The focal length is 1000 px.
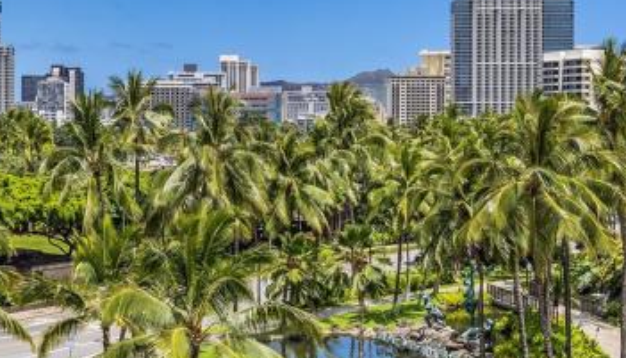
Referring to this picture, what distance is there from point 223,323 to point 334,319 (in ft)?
79.5

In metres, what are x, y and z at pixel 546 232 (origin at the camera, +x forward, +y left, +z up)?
(22.70, -5.14, -1.18)

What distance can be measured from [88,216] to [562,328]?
16.7 metres

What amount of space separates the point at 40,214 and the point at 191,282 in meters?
28.2

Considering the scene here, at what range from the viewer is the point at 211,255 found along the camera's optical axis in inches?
620

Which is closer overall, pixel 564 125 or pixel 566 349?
pixel 564 125

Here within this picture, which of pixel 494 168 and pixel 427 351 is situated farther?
pixel 427 351

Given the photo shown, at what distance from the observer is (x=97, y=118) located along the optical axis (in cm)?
3407

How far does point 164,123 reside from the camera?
35.4 meters

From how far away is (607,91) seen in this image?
964 inches

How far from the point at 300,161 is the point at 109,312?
26.6 meters

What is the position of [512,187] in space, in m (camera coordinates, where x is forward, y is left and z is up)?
(22.28, -4.33, -0.19)

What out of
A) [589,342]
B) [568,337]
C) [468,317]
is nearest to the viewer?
[568,337]

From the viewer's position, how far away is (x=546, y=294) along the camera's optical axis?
25251 mm

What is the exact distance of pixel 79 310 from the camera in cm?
1713

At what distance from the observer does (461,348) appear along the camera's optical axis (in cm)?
3524

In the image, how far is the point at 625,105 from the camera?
24430mm

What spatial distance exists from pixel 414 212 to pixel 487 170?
13.2 m

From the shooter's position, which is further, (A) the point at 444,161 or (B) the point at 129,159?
(B) the point at 129,159

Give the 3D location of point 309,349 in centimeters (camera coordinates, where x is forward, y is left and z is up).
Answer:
(2834, 12, -481)

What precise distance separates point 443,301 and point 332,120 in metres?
13.9

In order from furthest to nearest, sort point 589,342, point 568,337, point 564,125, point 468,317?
point 468,317
point 589,342
point 568,337
point 564,125

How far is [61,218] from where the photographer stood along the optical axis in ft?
139
